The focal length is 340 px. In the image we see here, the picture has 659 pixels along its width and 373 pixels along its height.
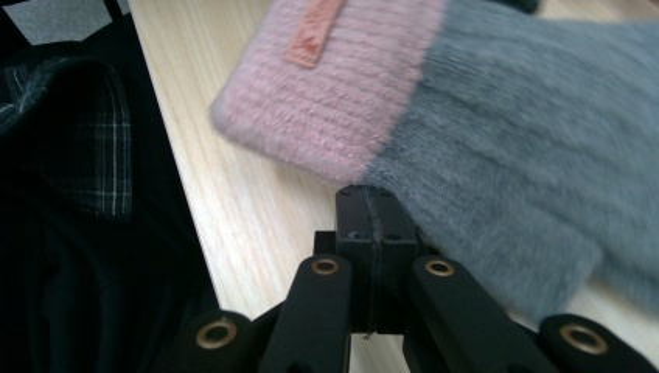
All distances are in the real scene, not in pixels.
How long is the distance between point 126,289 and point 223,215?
0.480ft

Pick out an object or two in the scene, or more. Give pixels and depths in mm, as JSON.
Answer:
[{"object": "plaid sleeve", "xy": [78, 139], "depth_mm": 238}]

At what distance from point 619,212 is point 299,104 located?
0.108 metres

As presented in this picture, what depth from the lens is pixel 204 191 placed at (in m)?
0.135

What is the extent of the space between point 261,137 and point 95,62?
0.191 m

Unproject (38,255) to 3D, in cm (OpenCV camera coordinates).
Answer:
(-18.3, 4.4, 21.1)

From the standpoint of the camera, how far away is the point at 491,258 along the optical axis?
0.345 feet

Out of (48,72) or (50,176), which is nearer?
(48,72)

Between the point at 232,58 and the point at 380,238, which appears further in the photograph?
the point at 232,58

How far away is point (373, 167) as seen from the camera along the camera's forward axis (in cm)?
10.6

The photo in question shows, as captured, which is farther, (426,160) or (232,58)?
(232,58)

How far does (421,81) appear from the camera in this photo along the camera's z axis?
0.118 m

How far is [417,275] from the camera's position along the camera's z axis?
6.6 centimetres

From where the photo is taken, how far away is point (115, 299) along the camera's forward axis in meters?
0.219

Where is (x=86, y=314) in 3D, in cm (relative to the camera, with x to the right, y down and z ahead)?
(-15.1, 8.0, 20.8)

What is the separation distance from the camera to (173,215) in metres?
0.263

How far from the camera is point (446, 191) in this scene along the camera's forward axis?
0.111 m

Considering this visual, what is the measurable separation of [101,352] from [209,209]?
148mm
